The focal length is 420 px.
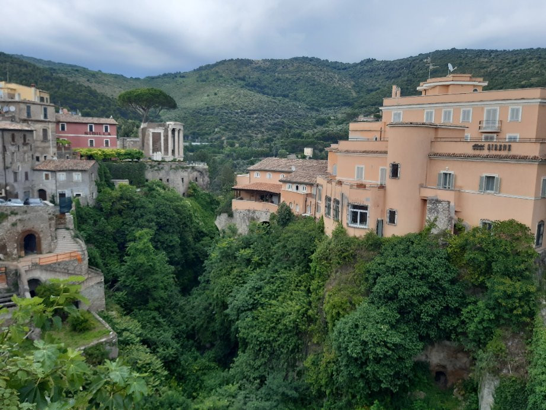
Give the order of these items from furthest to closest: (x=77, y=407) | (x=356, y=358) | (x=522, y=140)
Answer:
1. (x=522, y=140)
2. (x=356, y=358)
3. (x=77, y=407)

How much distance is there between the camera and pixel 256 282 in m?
30.9

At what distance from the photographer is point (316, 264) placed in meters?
28.2

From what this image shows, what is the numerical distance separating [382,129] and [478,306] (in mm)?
16697

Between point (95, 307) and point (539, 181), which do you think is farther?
point (95, 307)

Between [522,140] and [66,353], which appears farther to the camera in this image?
[522,140]

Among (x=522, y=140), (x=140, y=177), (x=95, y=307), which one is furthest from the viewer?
(x=140, y=177)

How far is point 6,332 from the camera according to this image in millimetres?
7586

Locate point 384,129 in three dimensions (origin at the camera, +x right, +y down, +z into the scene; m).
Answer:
(8.75, -5.91, 33.09)

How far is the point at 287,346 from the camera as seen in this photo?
25.8 meters

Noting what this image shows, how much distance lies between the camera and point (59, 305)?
7645mm

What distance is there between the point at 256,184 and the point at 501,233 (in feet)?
94.9

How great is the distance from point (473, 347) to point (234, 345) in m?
18.4

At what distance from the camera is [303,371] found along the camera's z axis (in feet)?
81.9

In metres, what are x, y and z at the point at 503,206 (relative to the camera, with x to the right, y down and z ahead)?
(12.67, 0.10, 23.17)

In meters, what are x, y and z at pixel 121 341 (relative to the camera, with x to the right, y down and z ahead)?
(-9.81, 8.82, 27.27)

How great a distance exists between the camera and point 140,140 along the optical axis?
6194cm

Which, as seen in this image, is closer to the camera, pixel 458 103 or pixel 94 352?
pixel 94 352

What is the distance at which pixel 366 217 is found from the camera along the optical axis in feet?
89.1

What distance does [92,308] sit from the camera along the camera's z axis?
29.8m

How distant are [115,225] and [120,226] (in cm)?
53

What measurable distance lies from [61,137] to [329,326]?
145ft

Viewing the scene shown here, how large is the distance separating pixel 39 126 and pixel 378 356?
41.7 m
